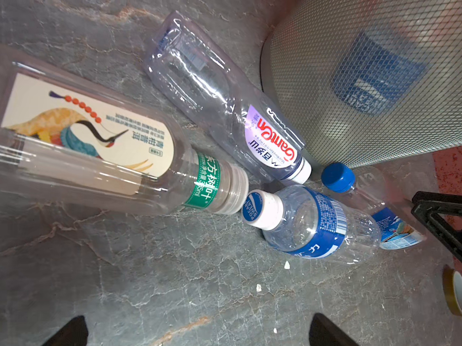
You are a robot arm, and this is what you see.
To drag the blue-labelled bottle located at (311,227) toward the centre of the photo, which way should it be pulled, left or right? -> left
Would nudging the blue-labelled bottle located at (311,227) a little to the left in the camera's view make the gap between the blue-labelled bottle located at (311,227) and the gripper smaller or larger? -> smaller
